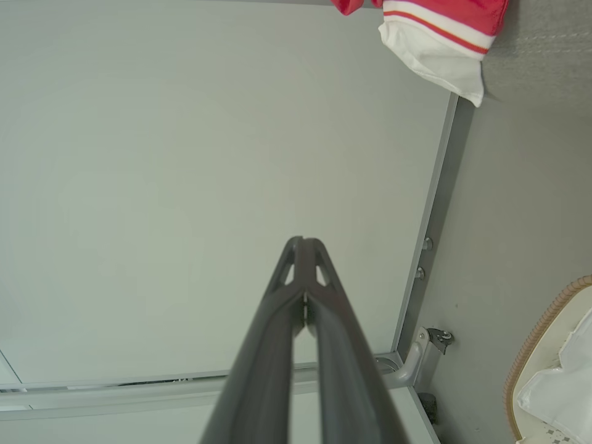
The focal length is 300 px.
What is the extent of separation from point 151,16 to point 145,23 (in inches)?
0.59

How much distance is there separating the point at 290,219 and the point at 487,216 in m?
0.467

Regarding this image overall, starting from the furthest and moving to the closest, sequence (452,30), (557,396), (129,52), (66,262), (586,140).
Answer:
(66,262) → (129,52) → (586,140) → (557,396) → (452,30)

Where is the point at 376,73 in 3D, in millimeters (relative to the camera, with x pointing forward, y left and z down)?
(636, -166, -305)

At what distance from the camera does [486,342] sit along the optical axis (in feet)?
2.202

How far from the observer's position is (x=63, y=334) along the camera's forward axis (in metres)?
0.787

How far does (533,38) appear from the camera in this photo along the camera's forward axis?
18.3cm

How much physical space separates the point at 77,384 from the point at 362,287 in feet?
3.064

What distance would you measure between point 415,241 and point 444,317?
0.828 ft

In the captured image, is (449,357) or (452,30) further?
(449,357)

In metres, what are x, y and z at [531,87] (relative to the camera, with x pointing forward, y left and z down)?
(0.213, -0.166, -0.095)

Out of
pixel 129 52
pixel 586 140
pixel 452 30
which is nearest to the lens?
pixel 452 30

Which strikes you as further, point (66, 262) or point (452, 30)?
point (66, 262)

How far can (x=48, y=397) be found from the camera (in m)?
0.772

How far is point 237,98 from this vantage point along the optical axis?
63.8 centimetres

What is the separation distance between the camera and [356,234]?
78.7cm

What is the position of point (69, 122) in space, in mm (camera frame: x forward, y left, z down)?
(608, 455, -201)

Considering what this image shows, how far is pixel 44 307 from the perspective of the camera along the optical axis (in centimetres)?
73.9

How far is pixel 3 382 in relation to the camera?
77.9 centimetres

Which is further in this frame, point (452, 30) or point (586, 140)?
point (586, 140)

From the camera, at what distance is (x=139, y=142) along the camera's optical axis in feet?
2.115

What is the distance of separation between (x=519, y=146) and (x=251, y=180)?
57.1cm

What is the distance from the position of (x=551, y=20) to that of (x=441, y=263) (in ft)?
2.612
